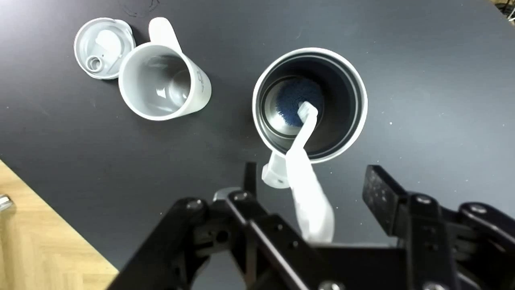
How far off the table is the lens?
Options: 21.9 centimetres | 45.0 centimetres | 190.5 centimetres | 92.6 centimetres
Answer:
45.0 centimetres
